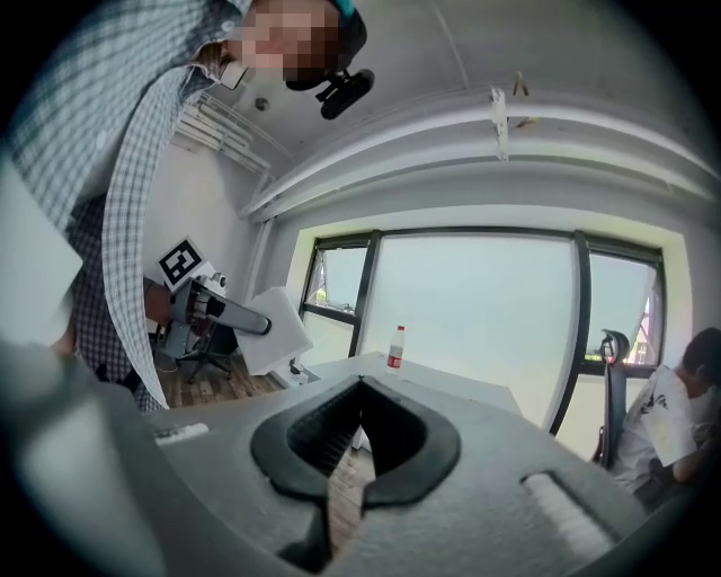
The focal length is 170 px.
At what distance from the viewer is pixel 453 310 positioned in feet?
3.896

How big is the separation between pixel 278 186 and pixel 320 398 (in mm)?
1847

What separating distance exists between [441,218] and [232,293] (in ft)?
9.085

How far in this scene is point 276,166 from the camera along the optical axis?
2155mm

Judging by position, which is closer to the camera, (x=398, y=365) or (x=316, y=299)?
(x=398, y=365)

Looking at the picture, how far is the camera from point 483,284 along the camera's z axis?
1.096m

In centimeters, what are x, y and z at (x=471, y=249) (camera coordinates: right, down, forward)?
(85.1, -29.5, 118.3)

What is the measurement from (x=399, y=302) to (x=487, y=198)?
101.7cm

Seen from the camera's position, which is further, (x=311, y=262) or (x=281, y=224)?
(x=281, y=224)

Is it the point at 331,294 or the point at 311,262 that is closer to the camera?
the point at 331,294

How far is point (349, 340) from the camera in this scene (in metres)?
1.626

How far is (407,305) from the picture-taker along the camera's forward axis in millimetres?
1398

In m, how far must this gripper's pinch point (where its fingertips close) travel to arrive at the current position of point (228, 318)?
0.177

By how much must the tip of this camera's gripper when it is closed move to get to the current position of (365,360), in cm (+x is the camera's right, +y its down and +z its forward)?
(2.3, 33.4, 75.6)

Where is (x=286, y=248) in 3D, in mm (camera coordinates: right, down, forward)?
(-973, -499, 2052)

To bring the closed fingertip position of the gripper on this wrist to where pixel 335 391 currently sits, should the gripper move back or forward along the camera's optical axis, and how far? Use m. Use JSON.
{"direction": "back", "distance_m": 0.019}

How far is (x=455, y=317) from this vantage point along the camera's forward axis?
1170mm

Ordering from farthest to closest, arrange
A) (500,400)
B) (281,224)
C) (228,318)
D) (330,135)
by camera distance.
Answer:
(281,224) > (330,135) > (500,400) > (228,318)

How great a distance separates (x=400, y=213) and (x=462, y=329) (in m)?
0.985

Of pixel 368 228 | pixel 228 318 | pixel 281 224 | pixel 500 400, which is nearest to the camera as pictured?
pixel 228 318

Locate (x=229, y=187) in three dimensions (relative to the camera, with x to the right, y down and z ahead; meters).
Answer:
(-1.936, -1.450, 1.889)

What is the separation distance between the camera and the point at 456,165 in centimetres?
89.2

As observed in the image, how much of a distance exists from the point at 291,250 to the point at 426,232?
154.3 cm

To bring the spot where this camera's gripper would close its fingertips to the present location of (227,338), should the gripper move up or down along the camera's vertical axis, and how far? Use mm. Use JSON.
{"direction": "down", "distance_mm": 25}

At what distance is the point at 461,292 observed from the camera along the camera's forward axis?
46.40 inches

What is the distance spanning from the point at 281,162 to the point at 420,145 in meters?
2.408

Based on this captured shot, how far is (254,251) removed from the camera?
7.252 feet
